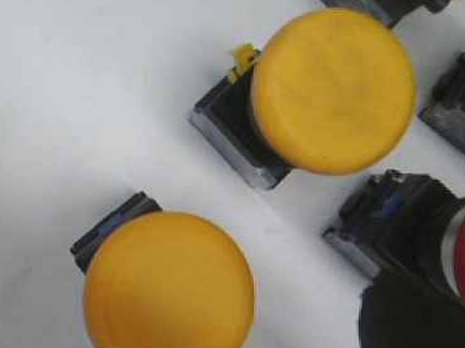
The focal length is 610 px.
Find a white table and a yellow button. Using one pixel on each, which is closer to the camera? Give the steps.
White table: at (3, 131), depth ≈ 20.3 cm
Yellow button: at (169, 298), depth ≈ 13.3 cm
Comparison: 13.3 < 20.3
Closer: yellow button
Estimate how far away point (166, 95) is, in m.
0.210
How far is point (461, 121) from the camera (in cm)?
20.3
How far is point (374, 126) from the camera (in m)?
0.140
